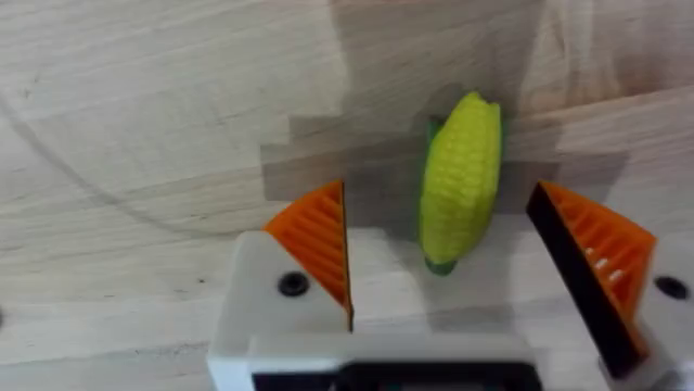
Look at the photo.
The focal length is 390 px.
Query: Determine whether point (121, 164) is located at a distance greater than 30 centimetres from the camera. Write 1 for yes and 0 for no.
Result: 0
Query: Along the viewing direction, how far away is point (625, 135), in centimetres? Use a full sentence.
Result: The z-distance from the camera to point (625, 135) is 18.1 centimetres.
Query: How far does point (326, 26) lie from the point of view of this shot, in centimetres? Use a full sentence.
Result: The range from the camera to point (326, 26) is 15.5 centimetres.
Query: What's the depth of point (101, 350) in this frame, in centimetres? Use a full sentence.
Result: The distance between the lens and point (101, 350) is 27.0 centimetres.
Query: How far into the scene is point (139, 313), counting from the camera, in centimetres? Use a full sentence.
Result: The camera is separated from point (139, 313) by 25.2 centimetres.
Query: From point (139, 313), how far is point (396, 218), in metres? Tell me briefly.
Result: Straight-line distance, point (139, 313) to point (396, 218): 0.176 metres.
